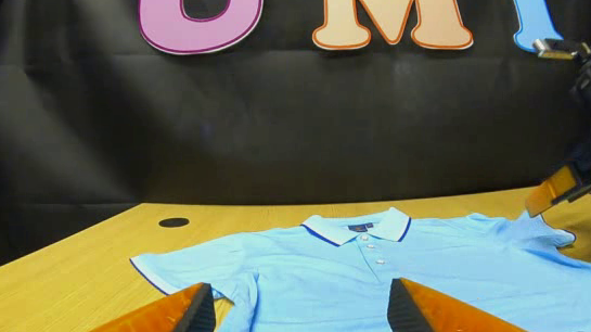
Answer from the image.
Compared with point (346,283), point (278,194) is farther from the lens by 356 mm.
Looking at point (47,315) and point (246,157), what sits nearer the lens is point (47,315).
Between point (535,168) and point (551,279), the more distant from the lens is point (535,168).
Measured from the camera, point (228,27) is 613 mm away.
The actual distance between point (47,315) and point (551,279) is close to 473 mm.
